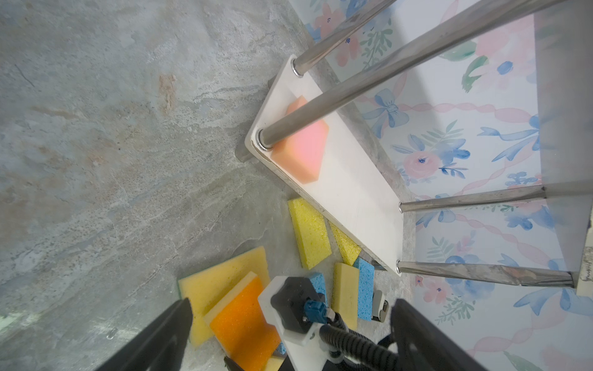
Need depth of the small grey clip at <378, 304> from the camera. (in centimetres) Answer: 51.1 centimetres
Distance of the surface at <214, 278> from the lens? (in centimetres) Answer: 24.6 centimetres
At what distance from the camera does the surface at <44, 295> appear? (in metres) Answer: 0.166 metres
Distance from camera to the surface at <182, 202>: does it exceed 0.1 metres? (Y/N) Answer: Y
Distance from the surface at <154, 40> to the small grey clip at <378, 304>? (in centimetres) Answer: 63.6 centimetres
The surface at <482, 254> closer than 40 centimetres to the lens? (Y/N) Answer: N
